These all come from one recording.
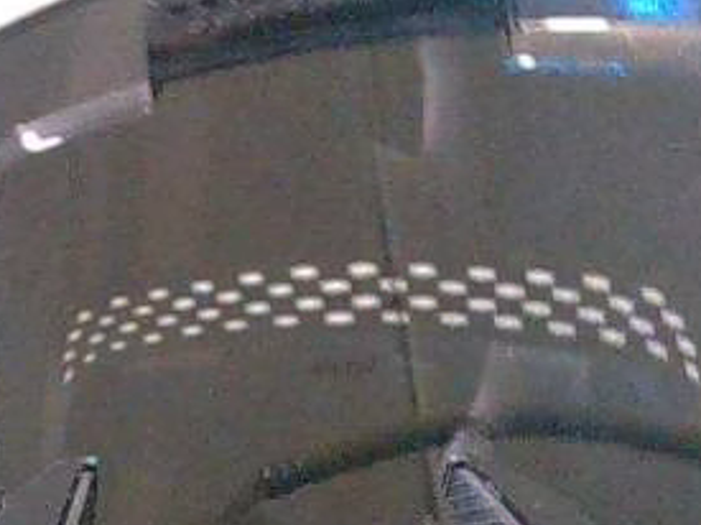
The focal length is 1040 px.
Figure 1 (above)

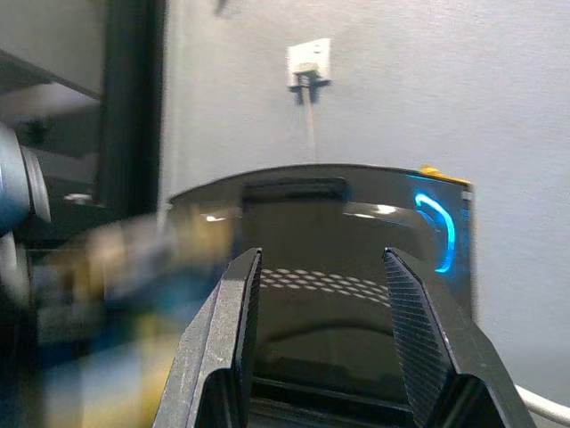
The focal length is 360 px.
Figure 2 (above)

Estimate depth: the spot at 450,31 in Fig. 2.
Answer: 57.6 centimetres
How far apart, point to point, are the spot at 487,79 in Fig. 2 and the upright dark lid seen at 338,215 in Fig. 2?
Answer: 34.3 centimetres
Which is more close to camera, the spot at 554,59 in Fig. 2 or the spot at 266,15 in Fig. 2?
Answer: the spot at 554,59 in Fig. 2
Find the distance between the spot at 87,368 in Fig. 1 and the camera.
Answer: 44.6 centimetres
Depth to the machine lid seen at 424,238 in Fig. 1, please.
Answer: 40.2 centimetres
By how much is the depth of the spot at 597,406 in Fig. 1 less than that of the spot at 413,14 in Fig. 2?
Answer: 20.6 centimetres
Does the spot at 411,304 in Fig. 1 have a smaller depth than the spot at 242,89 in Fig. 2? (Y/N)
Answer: Y
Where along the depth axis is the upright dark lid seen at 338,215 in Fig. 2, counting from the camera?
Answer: 42.5 centimetres
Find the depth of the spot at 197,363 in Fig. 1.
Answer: 43.1 centimetres
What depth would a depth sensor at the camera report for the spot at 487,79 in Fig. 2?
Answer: 54.9 centimetres
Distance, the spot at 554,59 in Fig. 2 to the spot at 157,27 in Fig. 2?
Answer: 71.0 centimetres
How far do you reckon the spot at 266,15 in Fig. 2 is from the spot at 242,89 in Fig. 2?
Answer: 15.2 centimetres
